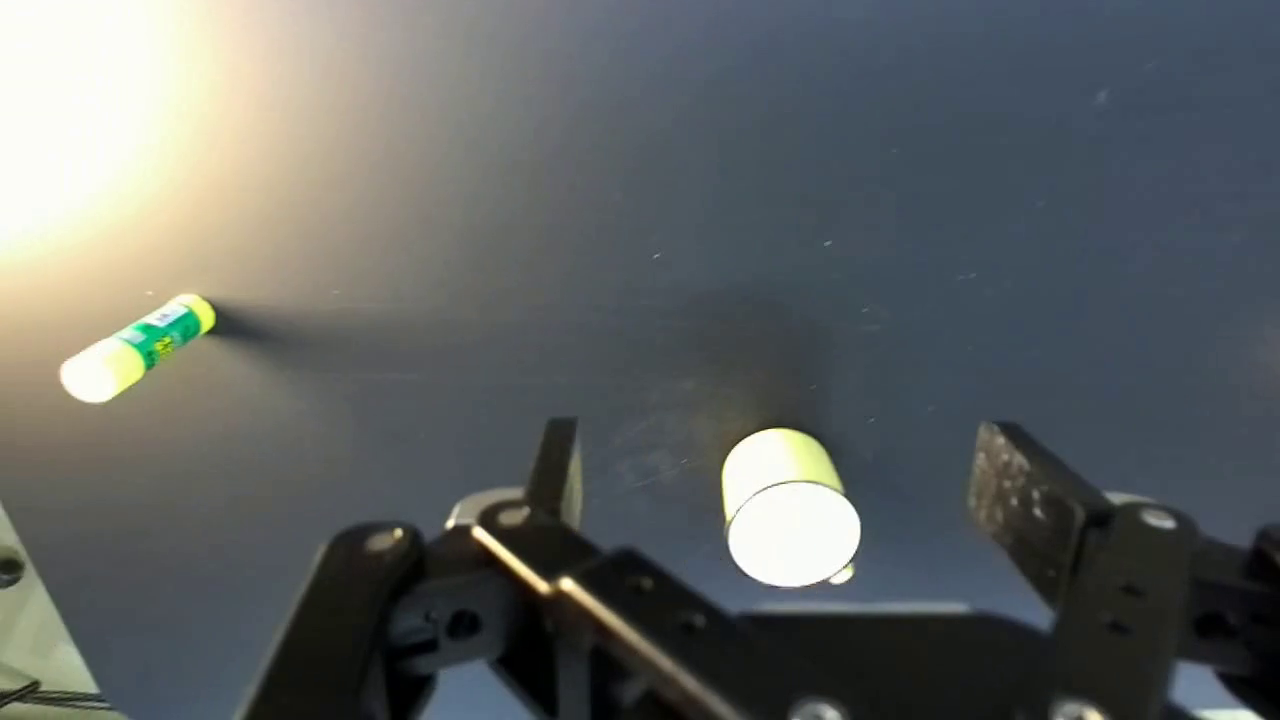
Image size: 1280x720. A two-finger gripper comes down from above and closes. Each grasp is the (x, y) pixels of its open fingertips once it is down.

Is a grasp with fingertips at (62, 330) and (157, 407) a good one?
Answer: Yes

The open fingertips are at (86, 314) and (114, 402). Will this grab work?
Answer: Yes

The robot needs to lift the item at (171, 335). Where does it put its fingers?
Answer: [[88, 327], [150, 392]]

